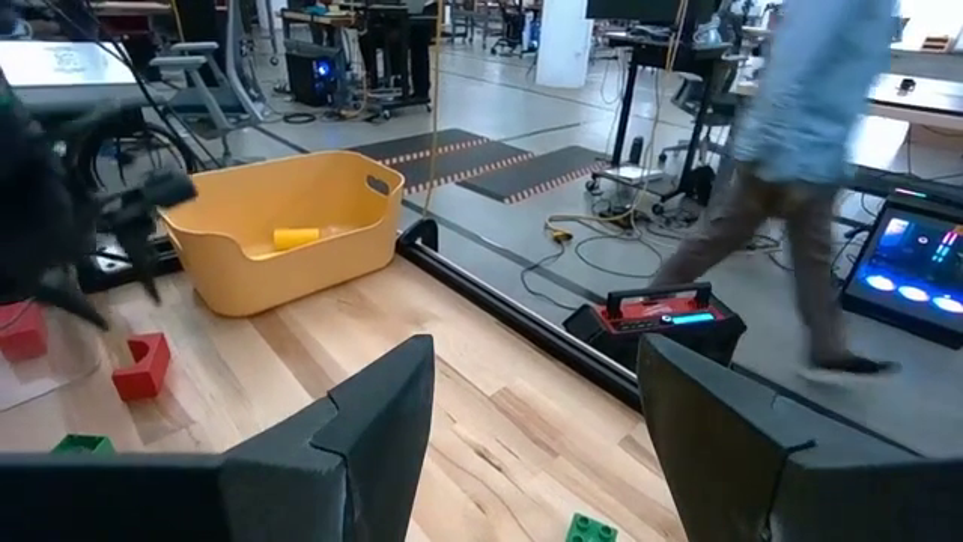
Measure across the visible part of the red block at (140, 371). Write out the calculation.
True size: about 6.7 cm
Edge pixels: (128, 400), (158, 333)
Size in the image = sqrt((158 - 128)^2 + (400 - 333)^2) = 73 px
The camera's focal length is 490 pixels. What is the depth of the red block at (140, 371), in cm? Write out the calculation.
Distance from the camera = focal length * true size / size in the image = 490 * 6.7 / 73 = 45.0 cm
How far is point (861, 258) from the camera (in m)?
2.353
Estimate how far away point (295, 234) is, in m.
0.697
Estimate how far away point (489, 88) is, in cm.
616.2
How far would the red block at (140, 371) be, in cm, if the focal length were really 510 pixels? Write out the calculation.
Distance from the camera = focal length * true size / size in the image = 510 * 6.7 / 73 = 46.8 cm
